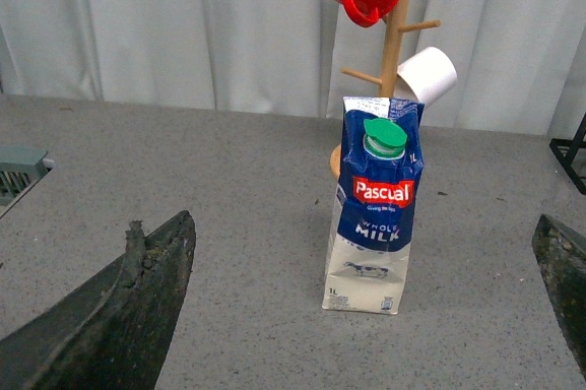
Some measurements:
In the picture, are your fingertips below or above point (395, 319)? Above
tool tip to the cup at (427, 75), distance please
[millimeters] 441mm
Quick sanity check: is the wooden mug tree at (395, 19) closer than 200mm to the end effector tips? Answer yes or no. No
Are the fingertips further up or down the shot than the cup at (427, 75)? Down
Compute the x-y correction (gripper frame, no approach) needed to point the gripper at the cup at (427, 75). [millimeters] Right 121mm, then down 104mm
